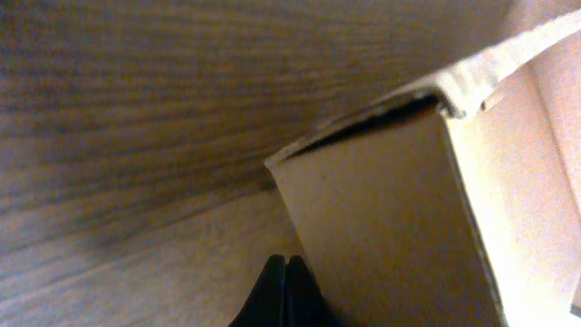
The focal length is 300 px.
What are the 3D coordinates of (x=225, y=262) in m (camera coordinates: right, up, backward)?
(-0.026, -0.038, -0.115)

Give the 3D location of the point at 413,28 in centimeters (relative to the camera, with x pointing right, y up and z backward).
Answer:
(6.4, 7.1, -15.3)

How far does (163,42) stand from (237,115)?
1.21 inches

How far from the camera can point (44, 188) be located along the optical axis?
6.8cm

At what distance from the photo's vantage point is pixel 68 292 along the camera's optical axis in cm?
7.9

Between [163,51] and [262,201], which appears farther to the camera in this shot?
[262,201]

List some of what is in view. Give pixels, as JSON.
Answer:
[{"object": "box wall", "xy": [390, 218]}]

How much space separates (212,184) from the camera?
0.100 m

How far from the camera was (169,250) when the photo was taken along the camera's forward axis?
0.096 metres

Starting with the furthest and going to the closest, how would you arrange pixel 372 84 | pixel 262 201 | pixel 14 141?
pixel 372 84 → pixel 262 201 → pixel 14 141

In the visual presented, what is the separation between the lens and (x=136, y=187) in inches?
3.25

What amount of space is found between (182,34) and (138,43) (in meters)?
0.012

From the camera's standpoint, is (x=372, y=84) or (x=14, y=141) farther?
(x=372, y=84)

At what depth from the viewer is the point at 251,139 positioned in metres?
0.104

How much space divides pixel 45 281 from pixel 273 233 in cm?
7.8

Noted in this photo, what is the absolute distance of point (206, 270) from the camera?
0.360 ft

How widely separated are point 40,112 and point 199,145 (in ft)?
0.127

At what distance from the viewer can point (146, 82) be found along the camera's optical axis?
0.249ft
